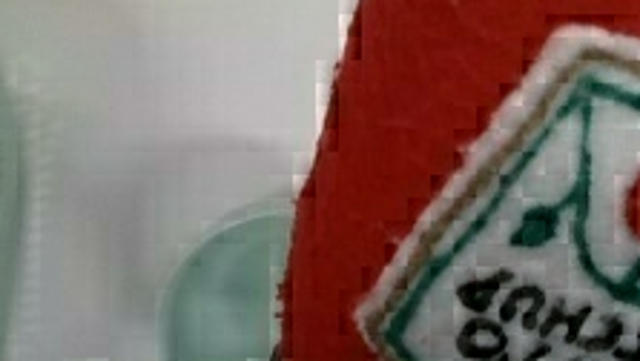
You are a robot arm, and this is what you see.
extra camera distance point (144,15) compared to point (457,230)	0.34 m
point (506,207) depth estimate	0.10 m
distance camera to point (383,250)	0.11 m
